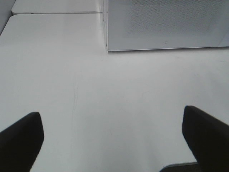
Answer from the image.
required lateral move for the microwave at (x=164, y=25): right
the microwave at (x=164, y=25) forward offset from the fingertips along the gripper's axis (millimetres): 419
